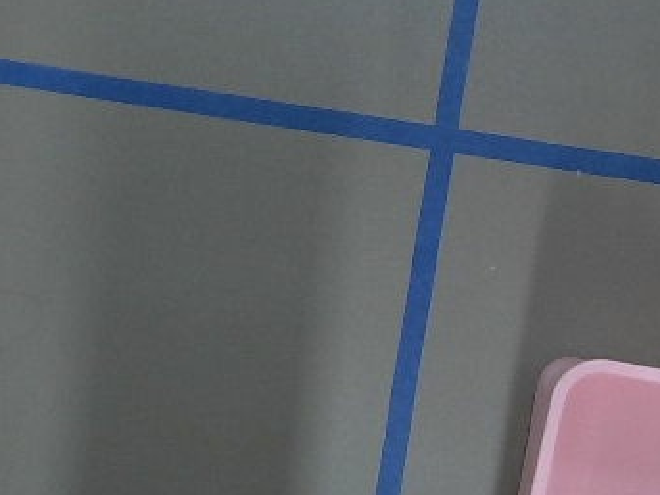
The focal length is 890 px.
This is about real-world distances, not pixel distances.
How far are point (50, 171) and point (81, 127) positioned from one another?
2.2 centimetres

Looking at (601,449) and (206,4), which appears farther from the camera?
(206,4)

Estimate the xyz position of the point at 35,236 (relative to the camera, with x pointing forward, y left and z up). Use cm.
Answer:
(38.2, 12.0, 0.4)

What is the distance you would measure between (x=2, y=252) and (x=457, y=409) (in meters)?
0.199

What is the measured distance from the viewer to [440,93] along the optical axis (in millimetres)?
362

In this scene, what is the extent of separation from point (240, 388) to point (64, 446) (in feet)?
0.254

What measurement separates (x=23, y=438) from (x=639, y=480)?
0.834ft

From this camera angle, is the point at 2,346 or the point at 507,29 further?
the point at 2,346

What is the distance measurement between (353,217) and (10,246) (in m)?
0.142

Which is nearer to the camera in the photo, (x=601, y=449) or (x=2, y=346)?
(x=601, y=449)

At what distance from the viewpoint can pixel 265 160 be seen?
0.371 m

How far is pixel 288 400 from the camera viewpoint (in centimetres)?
36.8

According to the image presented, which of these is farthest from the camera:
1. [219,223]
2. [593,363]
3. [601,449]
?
[219,223]

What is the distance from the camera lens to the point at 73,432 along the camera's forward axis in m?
0.379

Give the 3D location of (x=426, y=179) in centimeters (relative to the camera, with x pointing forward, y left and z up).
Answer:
(36.3, -4.0, 2.8)

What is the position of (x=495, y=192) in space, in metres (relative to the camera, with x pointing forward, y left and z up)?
(0.359, -0.068, 0.022)

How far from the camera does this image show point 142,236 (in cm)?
37.6

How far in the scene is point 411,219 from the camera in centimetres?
36.3

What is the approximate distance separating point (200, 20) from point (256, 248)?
9.6 centimetres

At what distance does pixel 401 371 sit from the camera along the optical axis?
14.28 inches

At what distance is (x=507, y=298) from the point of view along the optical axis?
0.358 metres

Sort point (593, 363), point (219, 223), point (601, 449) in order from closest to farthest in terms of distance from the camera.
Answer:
point (593, 363) < point (601, 449) < point (219, 223)

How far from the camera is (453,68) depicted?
36.2 cm
